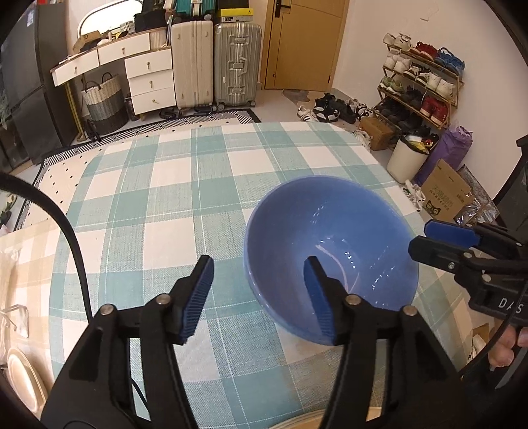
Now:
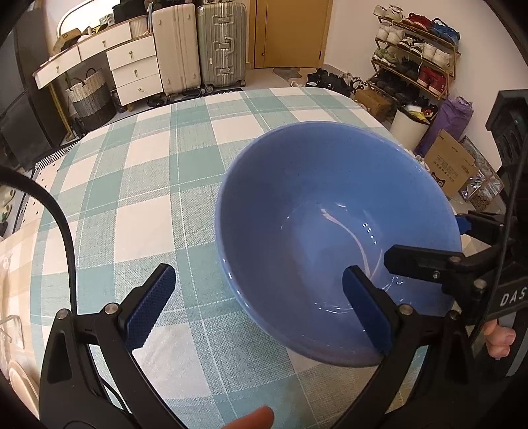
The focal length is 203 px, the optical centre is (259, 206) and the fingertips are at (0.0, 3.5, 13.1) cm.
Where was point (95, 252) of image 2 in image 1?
[124, 259]
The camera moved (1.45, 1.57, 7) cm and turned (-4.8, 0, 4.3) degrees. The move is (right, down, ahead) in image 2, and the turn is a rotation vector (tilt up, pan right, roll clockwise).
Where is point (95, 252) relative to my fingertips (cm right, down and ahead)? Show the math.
Match in image 1: (124, 259)
Lens distortion: too large to triangulate
Estimated depth ≈ 21.4 cm
Right of the camera ≈ -23.4 cm
Down from the camera ≈ 6.6 cm
From the fingertips = (right, down, depth) − fingertips = (-23.4, 6.6, 21.4) − (0.0, 3.5, 13.1) = (-23.4, 3.1, 8.3) cm
Between the fingers? no
